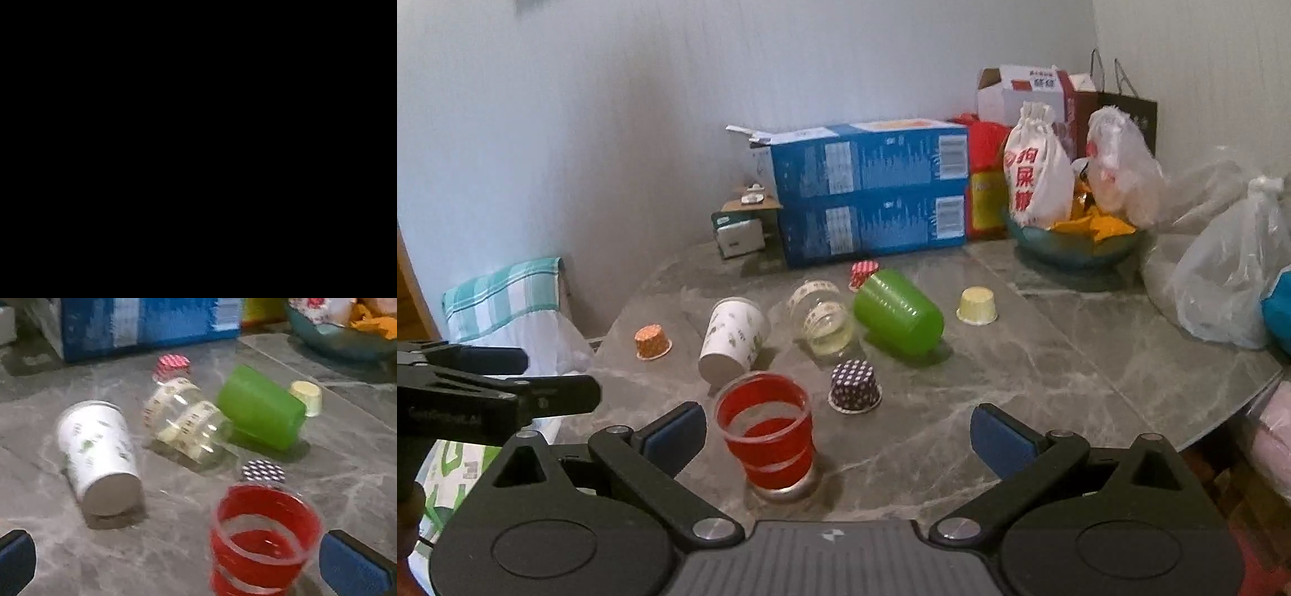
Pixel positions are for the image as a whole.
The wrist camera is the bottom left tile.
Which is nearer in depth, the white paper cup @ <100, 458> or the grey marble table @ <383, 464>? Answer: the white paper cup
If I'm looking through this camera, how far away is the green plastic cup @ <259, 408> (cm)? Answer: about 43.6 cm
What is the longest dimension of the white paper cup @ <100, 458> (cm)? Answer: about 11.2 cm
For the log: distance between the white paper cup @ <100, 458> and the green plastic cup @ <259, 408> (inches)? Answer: about 7.0 in
